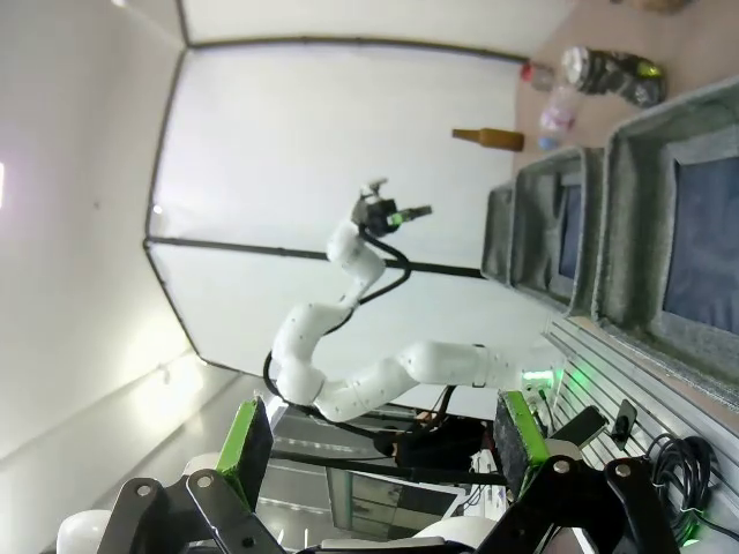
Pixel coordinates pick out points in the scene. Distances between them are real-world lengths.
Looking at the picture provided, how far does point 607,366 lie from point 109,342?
208.8cm

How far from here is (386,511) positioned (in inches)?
43.70

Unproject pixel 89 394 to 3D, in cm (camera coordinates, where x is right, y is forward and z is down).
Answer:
(-135.8, 168.6, 52.5)

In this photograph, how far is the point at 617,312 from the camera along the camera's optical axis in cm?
40.4

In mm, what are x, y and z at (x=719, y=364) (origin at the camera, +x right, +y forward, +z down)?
(305, 274, 68)

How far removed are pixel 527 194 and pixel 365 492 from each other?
0.86m

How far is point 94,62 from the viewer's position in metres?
1.38

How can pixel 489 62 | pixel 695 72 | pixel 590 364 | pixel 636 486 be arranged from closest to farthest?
pixel 636 486
pixel 695 72
pixel 590 364
pixel 489 62

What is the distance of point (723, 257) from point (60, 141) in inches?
78.14

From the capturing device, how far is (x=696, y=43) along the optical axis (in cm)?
29.8

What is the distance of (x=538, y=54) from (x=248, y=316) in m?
1.51

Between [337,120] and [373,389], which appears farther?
[337,120]

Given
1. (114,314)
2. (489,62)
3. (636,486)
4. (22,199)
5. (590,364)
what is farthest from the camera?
(114,314)

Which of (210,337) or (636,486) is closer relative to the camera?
(636,486)

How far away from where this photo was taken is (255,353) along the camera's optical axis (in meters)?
1.98

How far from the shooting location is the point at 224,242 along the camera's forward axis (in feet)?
5.28

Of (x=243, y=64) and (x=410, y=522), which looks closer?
(x=410, y=522)

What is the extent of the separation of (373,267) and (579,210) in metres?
0.63

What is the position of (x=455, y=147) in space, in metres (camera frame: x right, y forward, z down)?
(0.311, 1.464, -0.505)

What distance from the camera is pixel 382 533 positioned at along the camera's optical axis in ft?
3.99

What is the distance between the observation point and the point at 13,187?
3.736 feet

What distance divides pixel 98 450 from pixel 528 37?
2826 millimetres

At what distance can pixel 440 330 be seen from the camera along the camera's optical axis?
5.361ft
